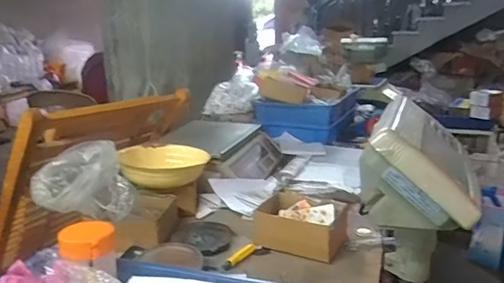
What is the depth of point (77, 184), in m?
0.757
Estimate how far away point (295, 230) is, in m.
0.801
